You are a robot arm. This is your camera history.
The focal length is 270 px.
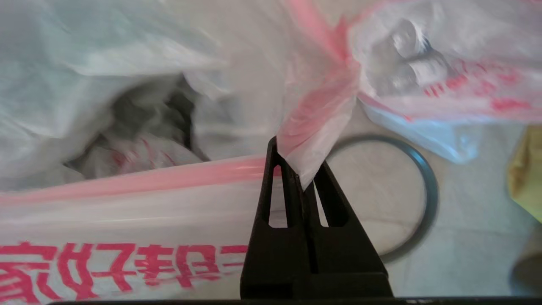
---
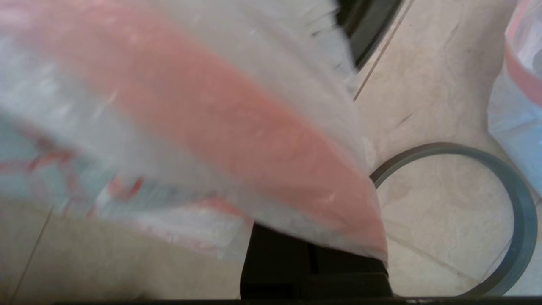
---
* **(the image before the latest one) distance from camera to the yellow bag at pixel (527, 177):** 48.0 centimetres
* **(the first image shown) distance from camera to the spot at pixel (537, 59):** 28.1 centimetres
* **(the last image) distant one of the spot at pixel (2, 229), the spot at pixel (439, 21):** the spot at pixel (2, 229)
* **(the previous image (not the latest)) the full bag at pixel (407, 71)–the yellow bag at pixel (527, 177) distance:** 31.0 centimetres
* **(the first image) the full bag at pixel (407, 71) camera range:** 41.5 centimetres
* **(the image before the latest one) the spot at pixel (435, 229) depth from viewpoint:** 53.2 centimetres
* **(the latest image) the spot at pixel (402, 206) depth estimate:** 38.5 centimetres
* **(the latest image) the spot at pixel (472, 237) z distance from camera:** 39.0 centimetres
